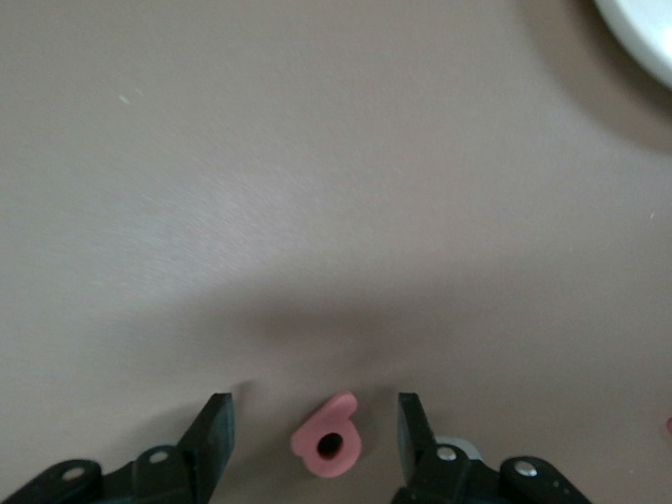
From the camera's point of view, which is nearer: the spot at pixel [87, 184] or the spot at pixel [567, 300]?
the spot at pixel [87, 184]
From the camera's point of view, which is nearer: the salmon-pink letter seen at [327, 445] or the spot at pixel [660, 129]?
the salmon-pink letter seen at [327, 445]
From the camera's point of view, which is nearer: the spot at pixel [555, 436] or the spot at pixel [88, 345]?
the spot at pixel [88, 345]
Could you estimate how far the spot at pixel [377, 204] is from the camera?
~7.3 inches
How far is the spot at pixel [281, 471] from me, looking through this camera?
~6.9 inches
